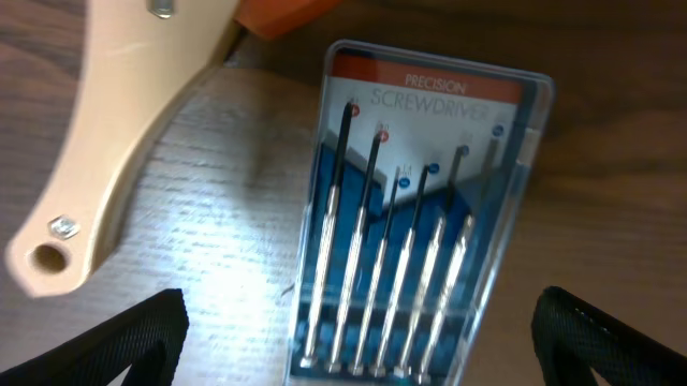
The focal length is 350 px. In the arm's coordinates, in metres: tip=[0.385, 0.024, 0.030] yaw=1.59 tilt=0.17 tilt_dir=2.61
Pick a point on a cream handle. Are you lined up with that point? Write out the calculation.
Cream handle: at (151, 54)
Where the gripper would land: (331, 255)
Offset right in the image ≈ -0.050 m
Offset up in the image ≈ 0.070 m
Image right, in the arm's axes = (cos(yaw), sin(yaw)) = (cos(1.59), sin(1.59)) = (-0.019, 1.000)
Image up, in the arm's axes = (-sin(yaw), cos(yaw)) = (-1.000, -0.019)
Move = offset right · image right + offset up · image up = -0.050 · (-0.019, 1.000) + 0.070 · (-1.000, -0.019) = (-0.069, -0.051) m
Goal = tip + move = (0.385, 0.024) + (-0.069, -0.051) = (0.316, -0.027) m
Distance to move = √((-0.069)² + (-0.051)²) = 0.086 m
Lined up (within 0.02 m)? 0.086 ≥ 0.02, so no
